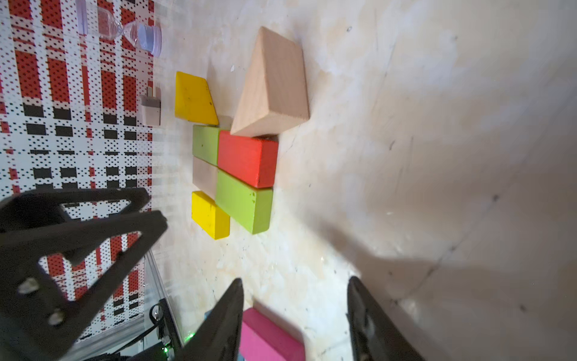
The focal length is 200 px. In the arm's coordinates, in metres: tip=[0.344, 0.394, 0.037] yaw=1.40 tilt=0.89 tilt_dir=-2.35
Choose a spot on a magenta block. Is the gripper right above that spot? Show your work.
Magenta block: at (271, 337)
Going straight down, the gripper lands at: (324, 274)
Error right in the image ≈ -0.037 m
Error up in the image ≈ -0.049 m
Image right, in the arm's axes = (cos(yaw), sin(yaw)) = (cos(1.40), sin(1.40)) = (0.170, 0.985)
Image up, in the arm's axes = (-sin(yaw), cos(yaw)) = (-0.985, 0.170)
Move = error right * image right + error up * image up = -0.037 * (0.170, 0.985) + (-0.049) * (-0.985, 0.170) = (0.042, -0.045) m
Goal = tip + move = (0.344, 0.394) + (0.042, -0.045) = (0.386, 0.349) m
Distance to move = sqrt(0.042^2 + (-0.045)^2) = 0.062 m
Lined up (within 0.02 m)? 0.062 >= 0.02, so no
